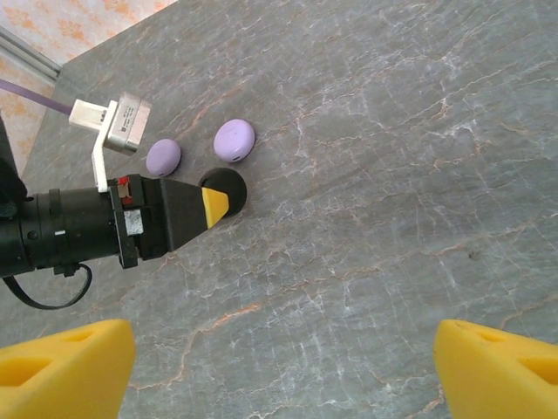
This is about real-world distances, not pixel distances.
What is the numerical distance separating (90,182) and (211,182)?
312mm

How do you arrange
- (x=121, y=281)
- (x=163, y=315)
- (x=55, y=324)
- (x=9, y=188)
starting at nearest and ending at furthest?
(x=9, y=188) < (x=163, y=315) < (x=121, y=281) < (x=55, y=324)

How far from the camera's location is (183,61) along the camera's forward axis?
50.8 cm

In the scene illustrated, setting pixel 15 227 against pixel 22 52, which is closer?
pixel 15 227

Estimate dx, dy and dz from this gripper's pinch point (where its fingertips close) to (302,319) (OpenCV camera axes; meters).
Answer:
(0.016, 0.057, 0.187)

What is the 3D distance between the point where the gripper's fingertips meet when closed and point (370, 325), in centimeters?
18.0

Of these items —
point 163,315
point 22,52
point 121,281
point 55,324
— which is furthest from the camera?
point 22,52

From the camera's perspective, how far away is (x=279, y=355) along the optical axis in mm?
279

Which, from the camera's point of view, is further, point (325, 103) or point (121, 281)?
point (121, 281)

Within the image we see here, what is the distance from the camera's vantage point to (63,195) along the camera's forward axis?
9.21 inches

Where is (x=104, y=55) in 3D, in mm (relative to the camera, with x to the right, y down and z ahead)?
(-349, -295, 660)

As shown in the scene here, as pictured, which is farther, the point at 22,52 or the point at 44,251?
the point at 22,52

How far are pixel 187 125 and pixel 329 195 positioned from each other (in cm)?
23.8

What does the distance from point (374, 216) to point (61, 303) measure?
0.42 metres

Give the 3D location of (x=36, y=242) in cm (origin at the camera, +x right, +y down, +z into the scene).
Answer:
(-16.1, 2.3, 22.0)

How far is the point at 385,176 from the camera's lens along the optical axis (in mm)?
288

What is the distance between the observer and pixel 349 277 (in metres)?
0.27

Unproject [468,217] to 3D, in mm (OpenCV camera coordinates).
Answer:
(135, 8, 245)

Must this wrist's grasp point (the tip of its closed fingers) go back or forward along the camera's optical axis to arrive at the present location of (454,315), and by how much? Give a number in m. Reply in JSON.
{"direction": "forward", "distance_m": 0.135}

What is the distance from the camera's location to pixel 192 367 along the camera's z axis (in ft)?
1.04

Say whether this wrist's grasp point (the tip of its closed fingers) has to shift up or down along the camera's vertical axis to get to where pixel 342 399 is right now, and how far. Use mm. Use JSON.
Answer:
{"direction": "down", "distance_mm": 104}

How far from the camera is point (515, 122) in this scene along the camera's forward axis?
0.25m

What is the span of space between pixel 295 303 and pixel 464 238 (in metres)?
0.14

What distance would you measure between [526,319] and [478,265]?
0.04 metres

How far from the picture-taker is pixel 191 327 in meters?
0.33

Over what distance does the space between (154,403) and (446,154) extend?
1.131 ft

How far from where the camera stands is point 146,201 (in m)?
0.25
